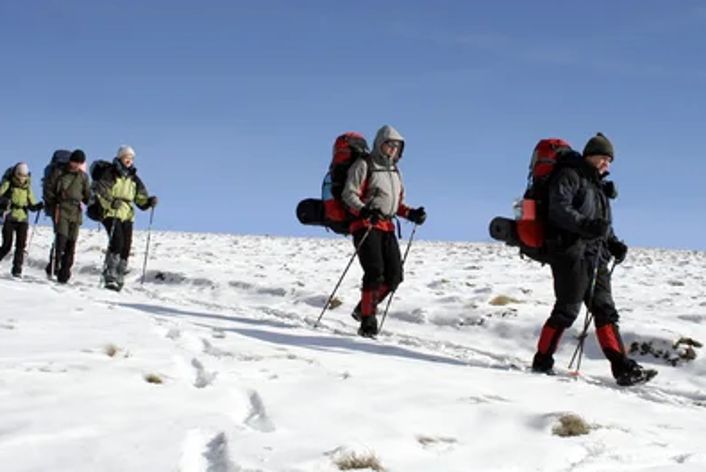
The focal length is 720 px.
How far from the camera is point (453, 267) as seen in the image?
20.0 metres

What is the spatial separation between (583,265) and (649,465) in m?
3.53

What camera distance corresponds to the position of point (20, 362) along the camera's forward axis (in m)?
5.94

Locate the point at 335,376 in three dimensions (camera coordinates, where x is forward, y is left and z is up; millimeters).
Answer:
(6339, 151, -1214)

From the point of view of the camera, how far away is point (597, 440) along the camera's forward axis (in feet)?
15.7

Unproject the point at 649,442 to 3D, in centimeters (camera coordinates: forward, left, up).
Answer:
(489, -202, -140)

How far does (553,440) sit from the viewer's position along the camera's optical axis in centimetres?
470

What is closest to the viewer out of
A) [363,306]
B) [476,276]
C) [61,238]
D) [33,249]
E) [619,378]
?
[619,378]

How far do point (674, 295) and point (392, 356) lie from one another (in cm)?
827

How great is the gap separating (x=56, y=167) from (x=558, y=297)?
10.6m

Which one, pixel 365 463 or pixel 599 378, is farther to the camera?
pixel 599 378

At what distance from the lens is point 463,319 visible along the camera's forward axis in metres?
11.7

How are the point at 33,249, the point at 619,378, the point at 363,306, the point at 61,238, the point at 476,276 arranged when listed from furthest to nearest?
the point at 33,249 → the point at 476,276 → the point at 61,238 → the point at 363,306 → the point at 619,378

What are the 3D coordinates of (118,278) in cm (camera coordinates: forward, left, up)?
(1395, 442, -79)

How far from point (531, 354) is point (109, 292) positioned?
24.7 ft

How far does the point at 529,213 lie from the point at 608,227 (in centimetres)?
84

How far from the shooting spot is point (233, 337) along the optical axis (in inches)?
331

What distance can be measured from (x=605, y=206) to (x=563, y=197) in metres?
0.80

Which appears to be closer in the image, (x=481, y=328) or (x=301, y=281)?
(x=481, y=328)

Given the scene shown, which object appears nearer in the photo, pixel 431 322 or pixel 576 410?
pixel 576 410

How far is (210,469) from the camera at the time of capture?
3779 mm

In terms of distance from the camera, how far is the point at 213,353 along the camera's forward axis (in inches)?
282

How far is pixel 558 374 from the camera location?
7.96 metres
